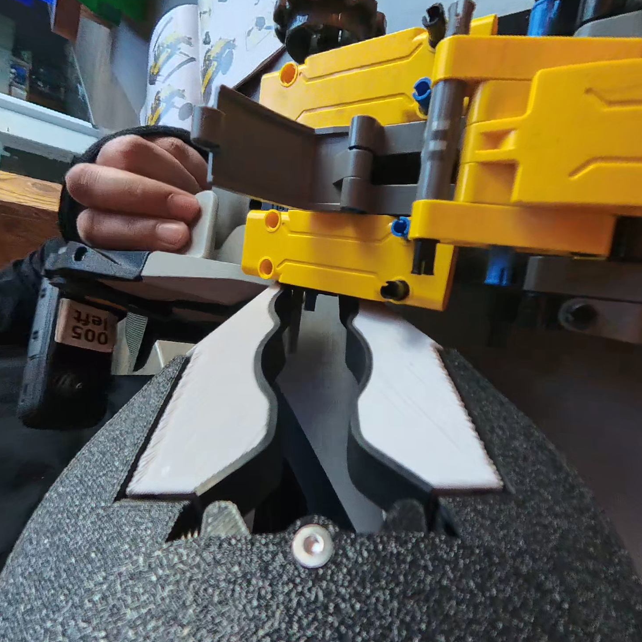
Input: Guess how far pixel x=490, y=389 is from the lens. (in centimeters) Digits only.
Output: 8.5
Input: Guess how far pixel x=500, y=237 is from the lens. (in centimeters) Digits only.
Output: 7.4
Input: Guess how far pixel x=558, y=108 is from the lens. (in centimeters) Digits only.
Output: 6.4
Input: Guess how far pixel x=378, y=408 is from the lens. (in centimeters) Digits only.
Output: 7.9
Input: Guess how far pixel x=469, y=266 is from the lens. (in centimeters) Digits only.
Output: 10.5
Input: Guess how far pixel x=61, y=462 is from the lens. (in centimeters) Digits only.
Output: 30.4
